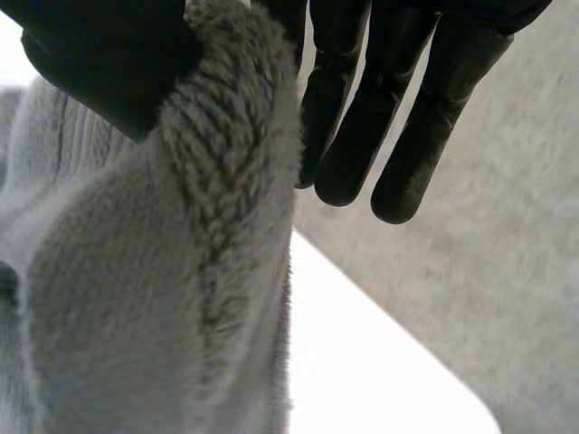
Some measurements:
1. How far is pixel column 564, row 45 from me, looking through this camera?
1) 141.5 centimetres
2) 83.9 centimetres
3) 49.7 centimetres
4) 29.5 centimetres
3)
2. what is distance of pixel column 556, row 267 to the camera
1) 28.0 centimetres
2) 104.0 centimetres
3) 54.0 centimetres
3)
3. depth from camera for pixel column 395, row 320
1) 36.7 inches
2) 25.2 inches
2)
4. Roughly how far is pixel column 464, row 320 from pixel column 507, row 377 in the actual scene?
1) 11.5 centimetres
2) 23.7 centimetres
1)
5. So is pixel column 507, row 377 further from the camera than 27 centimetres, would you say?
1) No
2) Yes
2)
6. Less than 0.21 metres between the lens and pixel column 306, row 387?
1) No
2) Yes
1)
